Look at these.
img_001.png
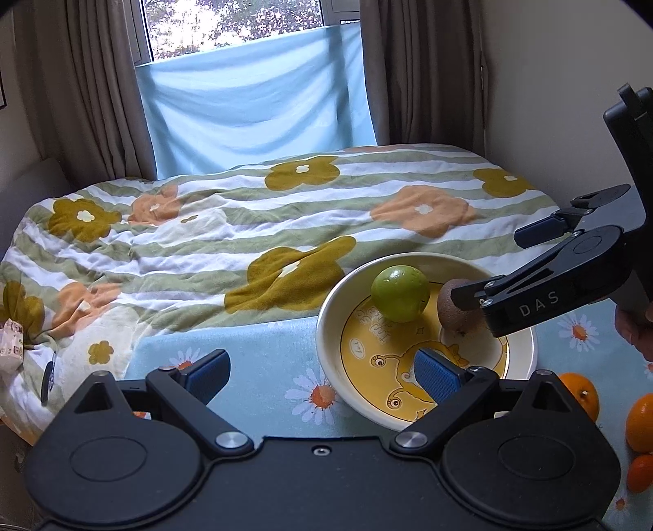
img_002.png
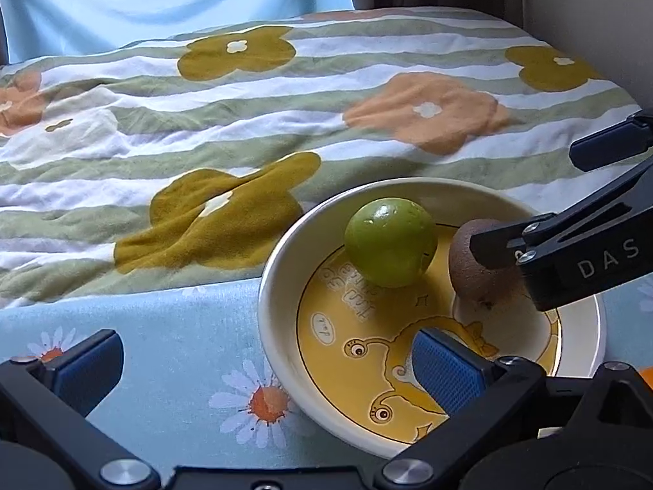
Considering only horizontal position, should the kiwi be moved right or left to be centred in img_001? left
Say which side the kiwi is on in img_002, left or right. right
